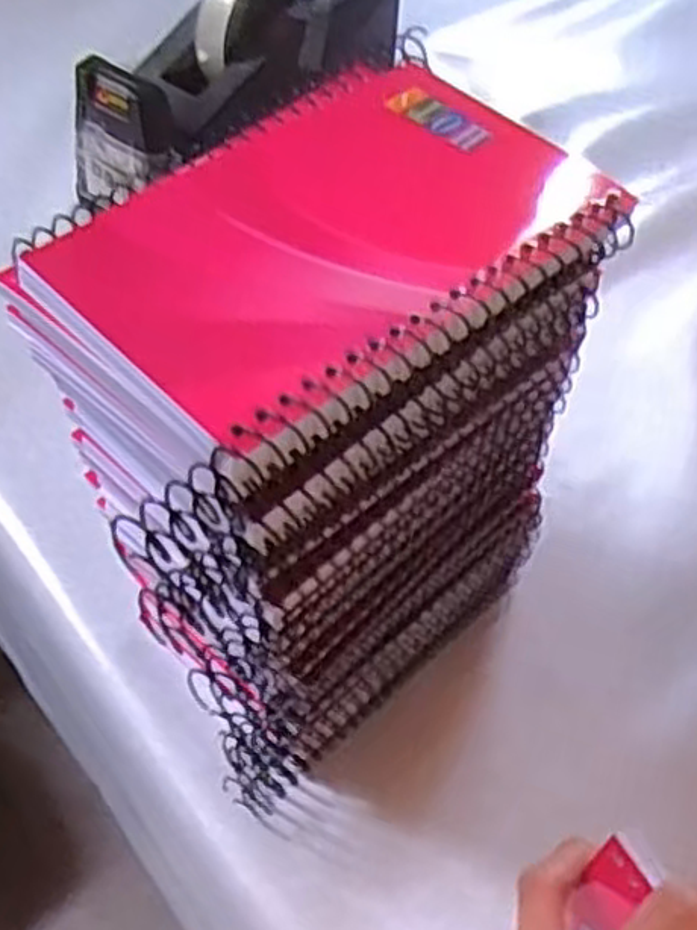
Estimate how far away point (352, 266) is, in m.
0.24
